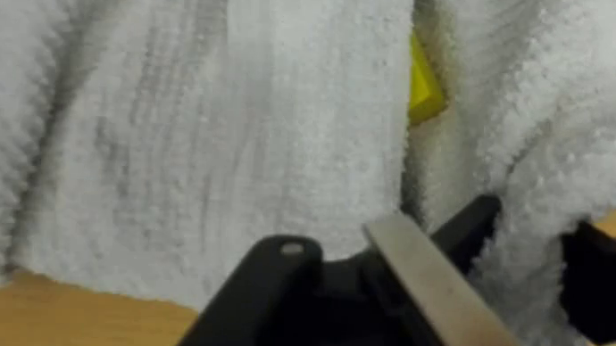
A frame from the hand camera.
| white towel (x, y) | (312, 78) |
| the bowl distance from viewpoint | no bowl in view |
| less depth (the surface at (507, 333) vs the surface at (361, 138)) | the surface at (507, 333) |
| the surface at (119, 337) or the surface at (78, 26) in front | the surface at (78, 26) |
